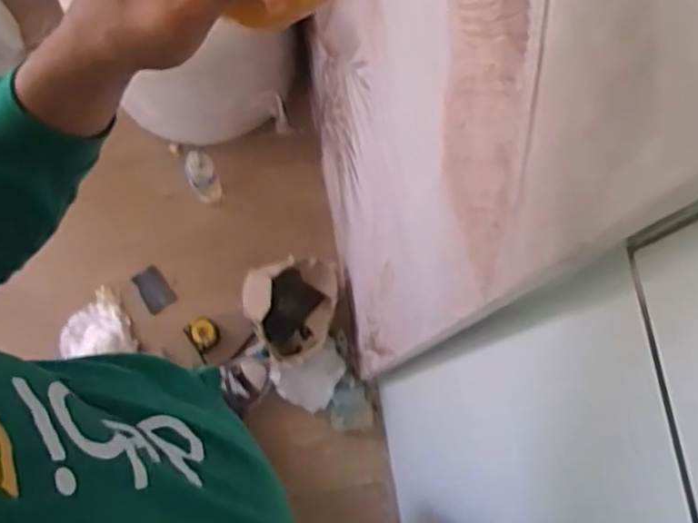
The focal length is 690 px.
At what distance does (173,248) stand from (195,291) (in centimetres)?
11.0

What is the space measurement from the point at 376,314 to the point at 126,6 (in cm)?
88.1

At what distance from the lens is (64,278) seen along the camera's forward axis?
1474 mm

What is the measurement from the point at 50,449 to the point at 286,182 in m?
1.286

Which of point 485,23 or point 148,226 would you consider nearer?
point 485,23

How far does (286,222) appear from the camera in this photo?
154.7cm

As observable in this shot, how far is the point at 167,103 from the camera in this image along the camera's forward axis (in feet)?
4.603

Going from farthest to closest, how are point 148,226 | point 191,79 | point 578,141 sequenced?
point 148,226 > point 191,79 > point 578,141

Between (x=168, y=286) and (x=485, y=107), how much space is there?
1.191 m

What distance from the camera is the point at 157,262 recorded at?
1.511m

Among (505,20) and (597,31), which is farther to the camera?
(505,20)

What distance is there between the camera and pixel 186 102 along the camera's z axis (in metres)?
1.406

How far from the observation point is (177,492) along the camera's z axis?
1.278 ft

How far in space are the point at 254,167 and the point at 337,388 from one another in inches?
21.05

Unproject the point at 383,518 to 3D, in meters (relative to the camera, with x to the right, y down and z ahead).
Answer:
(0.069, 0.523, 1.412)

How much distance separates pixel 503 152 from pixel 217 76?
39.58 inches

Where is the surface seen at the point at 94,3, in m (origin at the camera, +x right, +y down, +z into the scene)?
(-0.112, -0.114, 0.300)

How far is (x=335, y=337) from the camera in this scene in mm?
1501

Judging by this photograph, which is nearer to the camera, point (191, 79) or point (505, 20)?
point (505, 20)

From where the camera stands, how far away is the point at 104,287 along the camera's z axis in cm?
148.6

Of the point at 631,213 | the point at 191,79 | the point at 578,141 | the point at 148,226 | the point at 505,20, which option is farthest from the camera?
the point at 148,226

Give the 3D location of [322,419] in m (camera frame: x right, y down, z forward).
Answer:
(-0.058, 0.335, 1.471)

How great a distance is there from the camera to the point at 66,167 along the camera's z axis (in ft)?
1.339
